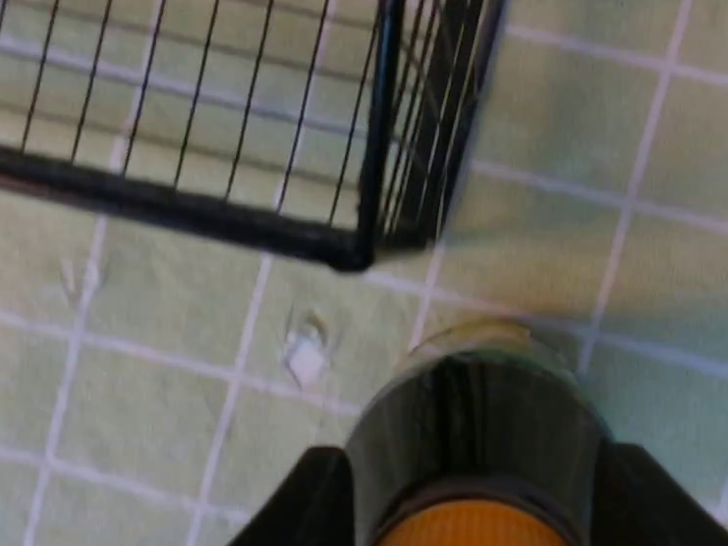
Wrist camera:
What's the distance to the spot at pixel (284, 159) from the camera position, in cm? 25.2 centimeters
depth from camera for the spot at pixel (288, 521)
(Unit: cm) 9.5 centimeters
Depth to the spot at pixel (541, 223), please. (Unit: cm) 24.2 centimeters
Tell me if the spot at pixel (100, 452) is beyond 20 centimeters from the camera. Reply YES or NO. YES
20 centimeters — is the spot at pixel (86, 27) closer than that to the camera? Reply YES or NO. NO
